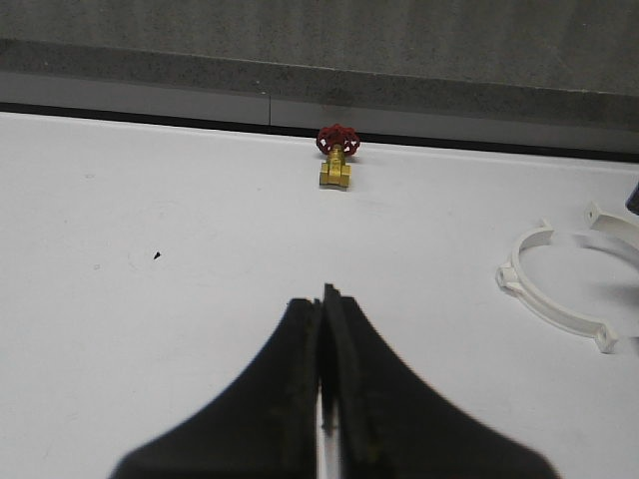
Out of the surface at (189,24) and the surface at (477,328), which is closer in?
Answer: surface at (477,328)
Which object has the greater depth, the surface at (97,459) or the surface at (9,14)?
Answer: surface at (9,14)
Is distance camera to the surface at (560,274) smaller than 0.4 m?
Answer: no
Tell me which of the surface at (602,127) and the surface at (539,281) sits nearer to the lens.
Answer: surface at (539,281)
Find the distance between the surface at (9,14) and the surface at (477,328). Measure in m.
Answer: 0.595
